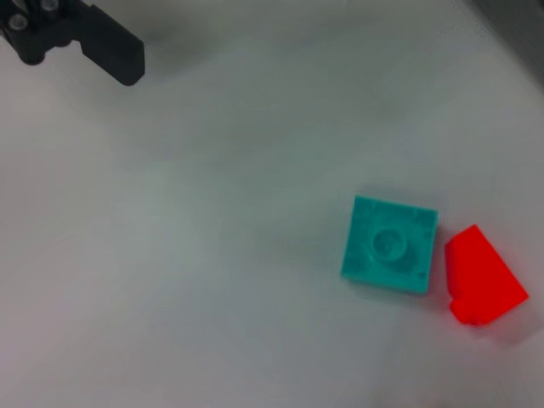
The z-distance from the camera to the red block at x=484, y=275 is 19 cm.
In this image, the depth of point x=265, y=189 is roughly 22 cm.
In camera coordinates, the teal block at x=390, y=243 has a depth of 20 cm.
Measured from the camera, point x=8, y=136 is 23 cm away.
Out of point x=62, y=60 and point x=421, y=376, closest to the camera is point x=421, y=376.
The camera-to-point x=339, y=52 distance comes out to 23 cm.
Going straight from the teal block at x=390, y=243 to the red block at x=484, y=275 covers 4 cm.
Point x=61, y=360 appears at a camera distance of 20 cm.
